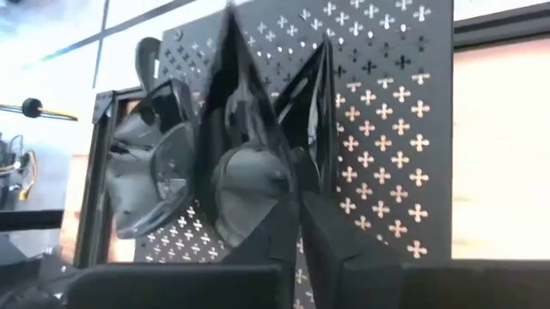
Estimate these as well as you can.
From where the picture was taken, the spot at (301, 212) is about 102 mm away.
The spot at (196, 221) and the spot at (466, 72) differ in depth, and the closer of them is the spot at (196, 221).
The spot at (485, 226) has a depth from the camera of 219 mm.
